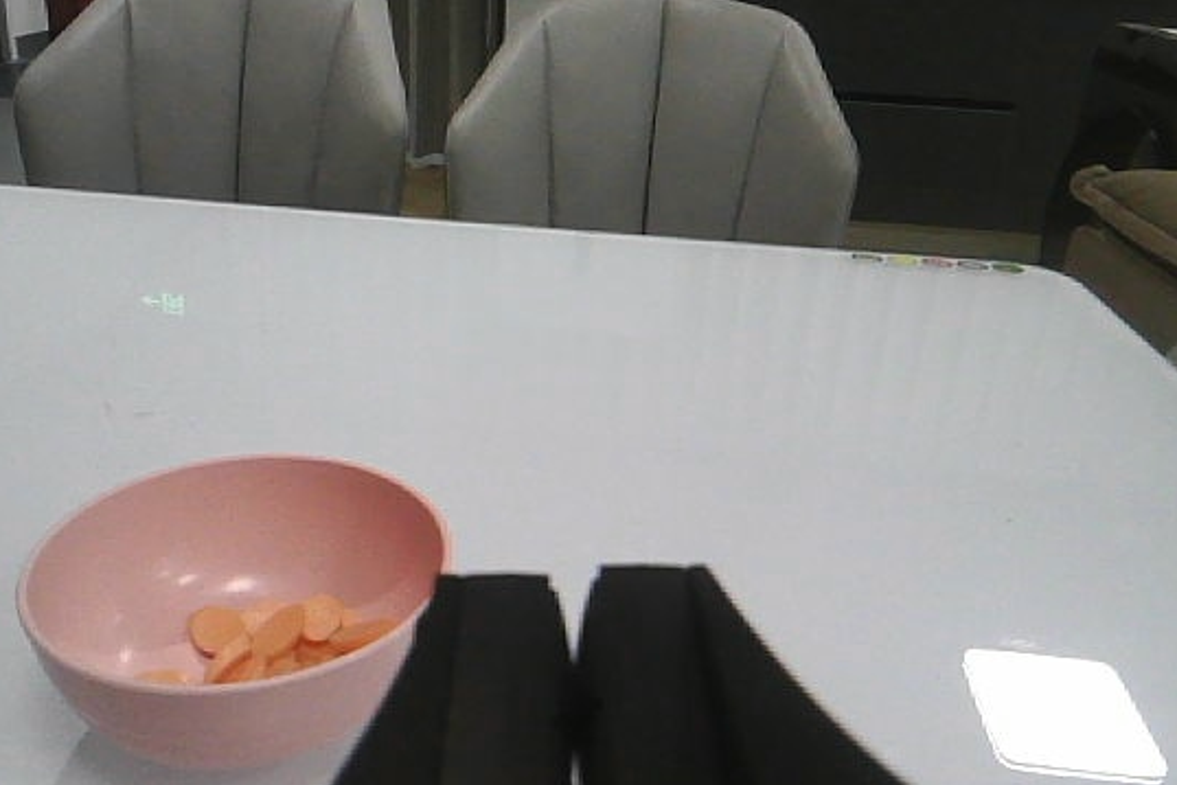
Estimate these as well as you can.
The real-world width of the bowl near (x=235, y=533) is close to 4.9 inches.
